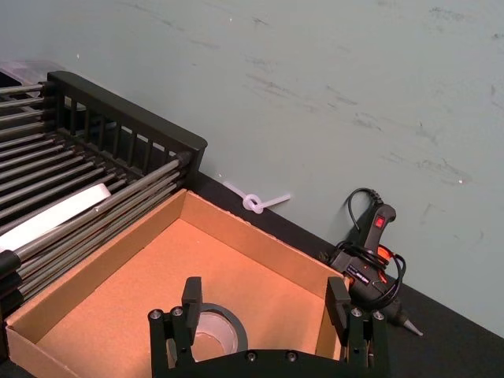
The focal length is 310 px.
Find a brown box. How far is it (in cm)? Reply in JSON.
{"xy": [83, 328], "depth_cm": 22.7}
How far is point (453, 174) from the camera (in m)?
0.328
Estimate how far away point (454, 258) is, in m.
0.361
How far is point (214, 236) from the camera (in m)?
0.352
